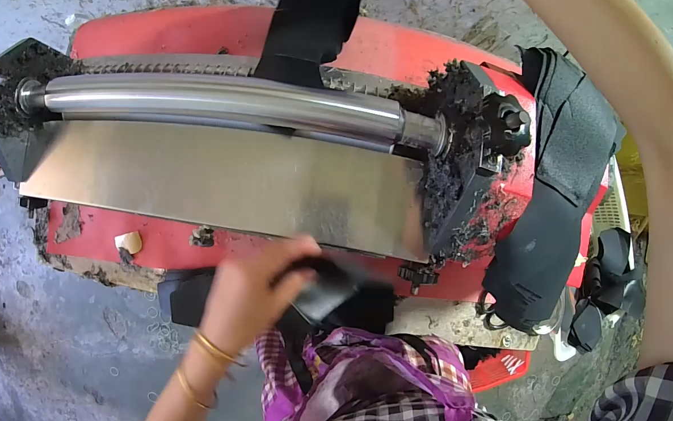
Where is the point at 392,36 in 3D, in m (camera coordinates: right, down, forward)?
(0.104, -0.285, 0.523)

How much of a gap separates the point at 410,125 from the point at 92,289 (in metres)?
1.41

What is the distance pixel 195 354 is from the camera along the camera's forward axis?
27.2 cm

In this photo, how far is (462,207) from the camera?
29.3 cm

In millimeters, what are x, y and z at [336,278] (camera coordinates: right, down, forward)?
(1, 65, 335)

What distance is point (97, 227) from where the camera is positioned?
0.50 meters

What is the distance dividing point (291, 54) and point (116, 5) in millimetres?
746

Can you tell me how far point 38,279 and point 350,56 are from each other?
61.47 inches

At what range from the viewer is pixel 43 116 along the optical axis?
1.027 feet

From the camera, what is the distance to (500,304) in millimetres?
362

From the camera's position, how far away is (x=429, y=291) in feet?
1.79

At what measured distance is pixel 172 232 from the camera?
0.51m

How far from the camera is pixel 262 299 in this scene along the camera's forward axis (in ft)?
0.93

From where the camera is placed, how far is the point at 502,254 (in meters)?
0.33

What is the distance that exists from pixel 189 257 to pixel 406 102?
392 mm

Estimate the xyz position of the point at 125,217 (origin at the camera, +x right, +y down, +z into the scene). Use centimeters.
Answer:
(-34.7, 0.6, 50.4)
